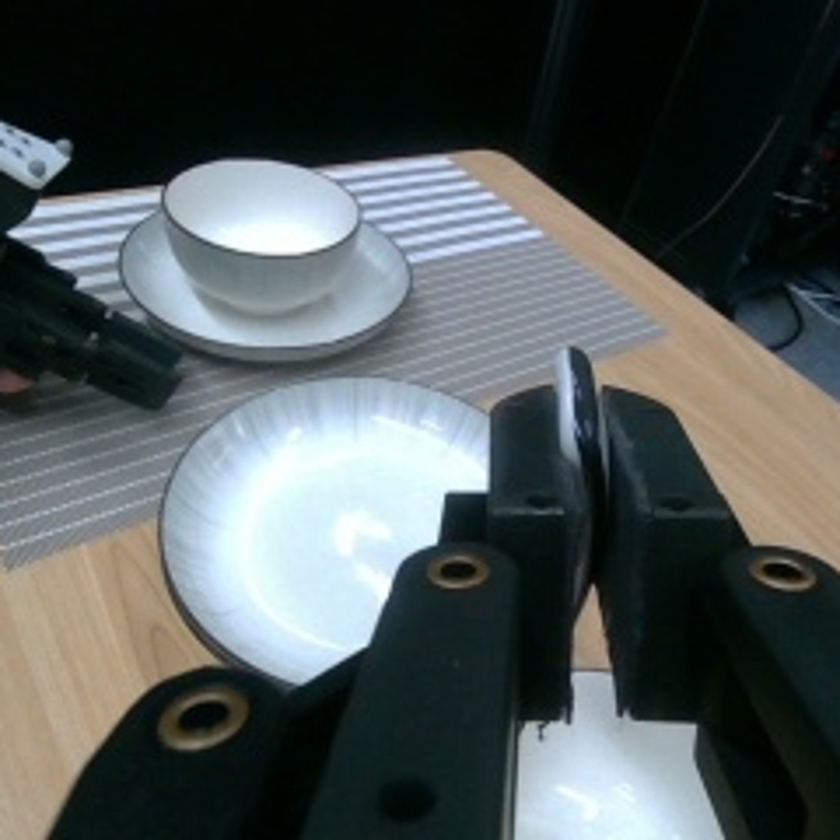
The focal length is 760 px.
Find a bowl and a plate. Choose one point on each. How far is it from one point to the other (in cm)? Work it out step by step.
Bowl: pixel (260, 218), depth ≈ 49.8 cm
Plate: pixel (173, 306), depth ≈ 46.5 cm
Offset across the image ≈ 7.6 cm
Depth offset = 49.8 − 46.5 = 3.3 cm
Straight-line distance = √(offset across the image² + depth offset²) = √(7.6² + 3.3²) = 8.3 cm
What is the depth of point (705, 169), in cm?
156.1
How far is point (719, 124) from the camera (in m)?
1.484
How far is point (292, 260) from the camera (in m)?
0.421
